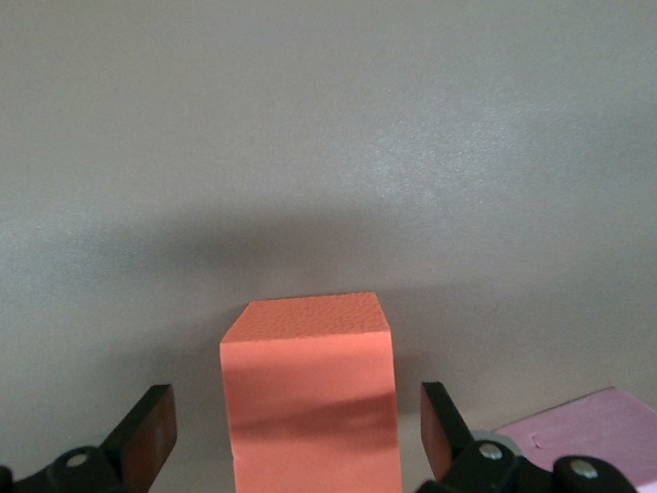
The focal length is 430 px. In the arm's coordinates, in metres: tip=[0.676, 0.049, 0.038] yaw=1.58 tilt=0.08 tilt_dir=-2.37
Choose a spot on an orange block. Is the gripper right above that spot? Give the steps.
Orange block: at (308, 393)
Going straight down, the gripper lands at: (298, 389)
Offset right in the picture ≈ 0.005 m
Offset up in the picture ≈ 0.006 m
Picture right, in the arm's axes = (cos(yaw), sin(yaw)) = (cos(1.58), sin(1.58)) = (-0.009, 1.000)
Picture up, in the arm's axes = (-sin(yaw), cos(yaw)) = (-1.000, -0.009)
Move = offset right * picture right + offset up * picture up = 0.005 * (-0.009, 1.000) + 0.006 * (-1.000, -0.009) = (-0.006, 0.005) m
Goal = tip + move = (0.676, 0.049) + (-0.006, 0.005) = (0.670, 0.054) m
Length of the move = sqrt((-0.006)^2 + 0.005^2) = 0.008 m
Lined up (within 0.02 m)? 0.008 < 0.02, so yes
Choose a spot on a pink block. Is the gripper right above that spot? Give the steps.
Pink block: at (589, 437)
Going straight down, the gripper lands at: (298, 389)
Offset right in the picture ≈ 0.120 m
Offset up in the picture ≈ -0.028 m
Picture right, in the arm's axes = (cos(yaw), sin(yaw)) = (cos(1.58), sin(1.58)) = (-0.009, 1.000)
Picture up, in the arm's axes = (-sin(yaw), cos(yaw)) = (-1.000, -0.009)
Move = offset right * picture right + offset up * picture up = 0.120 * (-0.009, 1.000) + (-0.028) * (-1.000, -0.009) = (0.027, 0.120) m
Goal = tip + move = (0.676, 0.049) + (0.027, 0.120) = (0.703, 0.169) m
Length of the move = sqrt(0.027^2 + 0.120^2) = 0.123 m
Lined up (within 0.02 m)? 0.123 >= 0.02, so no
